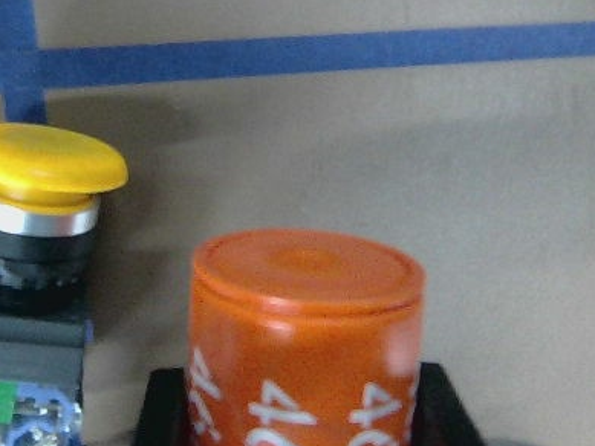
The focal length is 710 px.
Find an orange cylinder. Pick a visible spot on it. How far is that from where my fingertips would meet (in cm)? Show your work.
Where the fingertips would meet: pixel (301, 400), depth ≈ 16.0 cm
Orange cylinder: pixel (306, 318), depth ≈ 12.4 cm
Forward = object depth − fingertip depth = 12.4 − 16.0 = -3.6 cm
Right of the fingertips ≈ -0.2 cm
Down from the fingertips ≈ -2.8 cm
Straight-line distance = √(forward² + right² + down²) = √((-3.6)² + (-0.2)² + (-2.8)²) = 4.6 cm
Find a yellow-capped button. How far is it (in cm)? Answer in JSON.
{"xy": [31, 165], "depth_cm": 15.1}
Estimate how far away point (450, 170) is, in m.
0.213
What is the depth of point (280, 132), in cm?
19.8
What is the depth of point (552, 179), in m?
0.222
